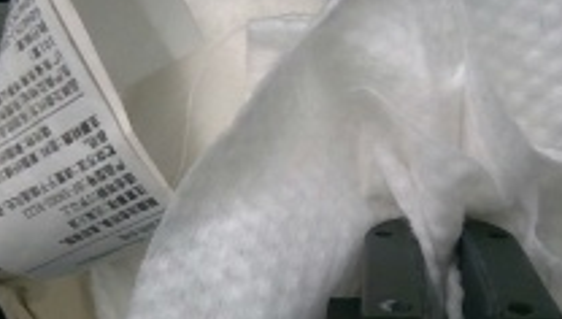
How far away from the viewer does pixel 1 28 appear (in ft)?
5.271

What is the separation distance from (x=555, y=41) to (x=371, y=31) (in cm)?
3.1

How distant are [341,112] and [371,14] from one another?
0.058 feet

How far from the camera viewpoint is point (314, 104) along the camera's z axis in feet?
0.351

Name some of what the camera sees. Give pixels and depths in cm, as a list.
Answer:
- white wipe (449, 112): 10.0 cm

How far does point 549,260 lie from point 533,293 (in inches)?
0.83

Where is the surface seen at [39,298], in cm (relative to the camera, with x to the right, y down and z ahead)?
(-17.2, 10.2, 44.8)

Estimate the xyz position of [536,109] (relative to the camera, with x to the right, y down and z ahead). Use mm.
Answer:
(41, -8, 91)

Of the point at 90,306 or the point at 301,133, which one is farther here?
the point at 90,306

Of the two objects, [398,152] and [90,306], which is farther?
[90,306]

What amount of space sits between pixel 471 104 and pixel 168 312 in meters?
0.062

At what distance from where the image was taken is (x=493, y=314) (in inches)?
2.80

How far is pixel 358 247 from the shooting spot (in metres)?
0.107

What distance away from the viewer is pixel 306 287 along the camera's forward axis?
10.1 cm

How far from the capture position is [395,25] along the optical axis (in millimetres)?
102

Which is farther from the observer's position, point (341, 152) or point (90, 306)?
point (90, 306)

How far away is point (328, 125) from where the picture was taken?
4.27 inches

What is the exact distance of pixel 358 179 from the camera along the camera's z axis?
0.361ft
